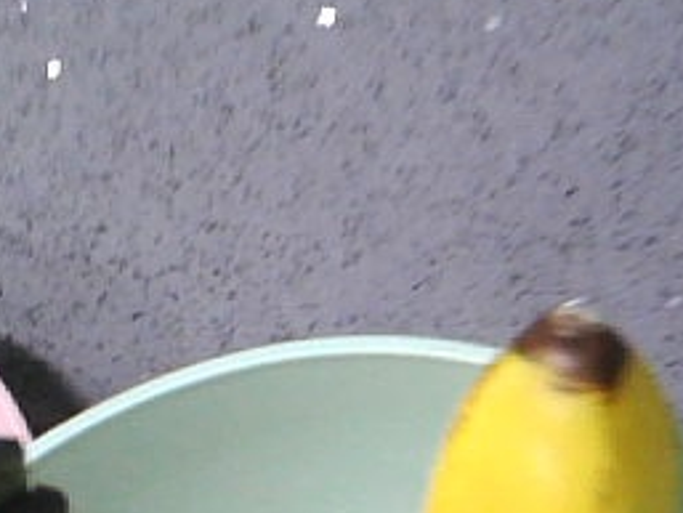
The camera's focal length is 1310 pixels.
Measure the spot at x=551, y=182 to the spot at x=394, y=152, straight line. In meters, please. Return JSON. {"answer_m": 0.047}
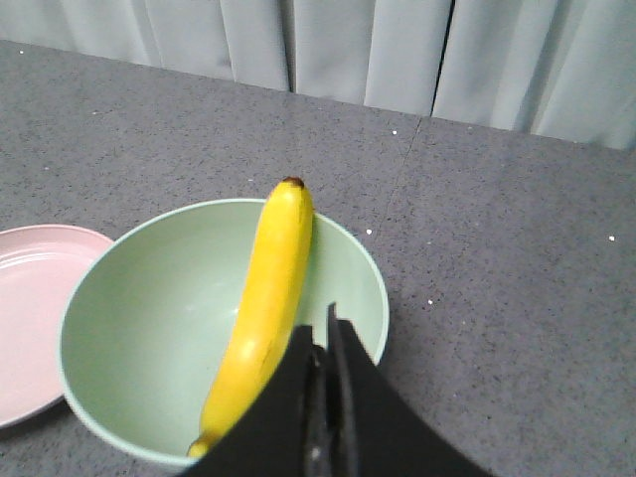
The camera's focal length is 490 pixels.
Measure the spot at x=504, y=45 to the spot at x=349, y=311, straight line. In meters, please. Return JSON. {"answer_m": 0.387}
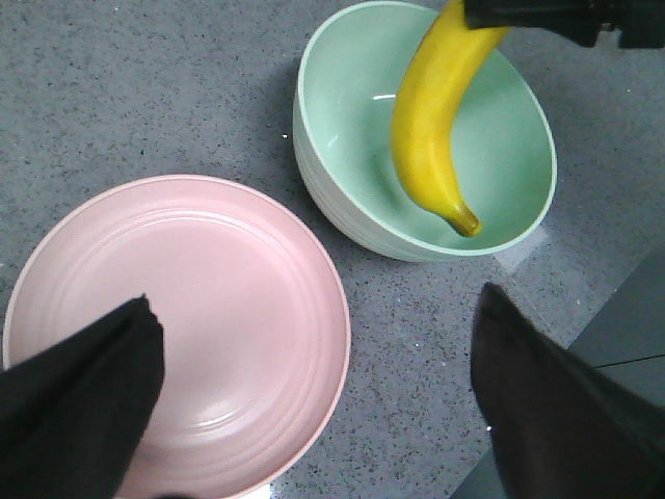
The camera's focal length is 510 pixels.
Measure the spot at x=396, y=79 to the spot at x=322, y=216, straight line. In meters, please. Return JSON. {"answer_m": 0.131}
